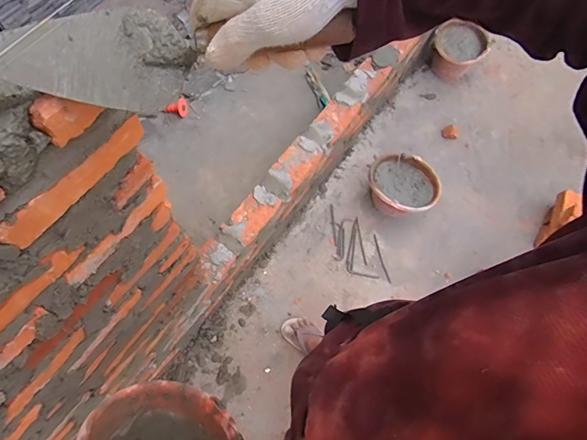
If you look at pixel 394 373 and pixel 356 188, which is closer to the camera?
pixel 394 373

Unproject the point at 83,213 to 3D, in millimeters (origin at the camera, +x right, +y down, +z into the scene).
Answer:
(-252, -8, 447)

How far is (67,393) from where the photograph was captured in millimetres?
670

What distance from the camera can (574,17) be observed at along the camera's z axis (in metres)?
0.274

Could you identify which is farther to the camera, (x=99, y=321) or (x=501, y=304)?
(x=99, y=321)

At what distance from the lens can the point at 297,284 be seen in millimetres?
1447

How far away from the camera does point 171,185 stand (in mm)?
1541

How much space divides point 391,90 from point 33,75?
5.459 feet

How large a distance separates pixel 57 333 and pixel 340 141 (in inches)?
50.50

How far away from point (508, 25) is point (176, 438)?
28.44 inches

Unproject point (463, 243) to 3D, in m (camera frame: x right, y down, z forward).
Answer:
(0.640, 0.089, 1.563)

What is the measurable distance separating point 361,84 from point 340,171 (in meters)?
0.353

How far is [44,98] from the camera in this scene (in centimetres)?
32.4

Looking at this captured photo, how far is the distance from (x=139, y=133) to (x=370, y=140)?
1395 millimetres

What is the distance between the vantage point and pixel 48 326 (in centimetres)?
50.7

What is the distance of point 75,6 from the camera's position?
1816mm

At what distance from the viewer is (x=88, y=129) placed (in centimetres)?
38.1

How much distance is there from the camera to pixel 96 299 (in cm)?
58.1

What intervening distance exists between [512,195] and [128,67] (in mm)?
1661

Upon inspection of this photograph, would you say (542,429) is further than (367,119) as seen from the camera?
No

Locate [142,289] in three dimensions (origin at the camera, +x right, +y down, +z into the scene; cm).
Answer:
(-28.8, 13.2, 72.1)

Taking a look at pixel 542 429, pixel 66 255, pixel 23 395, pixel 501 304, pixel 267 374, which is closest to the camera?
pixel 542 429

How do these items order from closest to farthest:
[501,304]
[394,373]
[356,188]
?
[501,304], [394,373], [356,188]
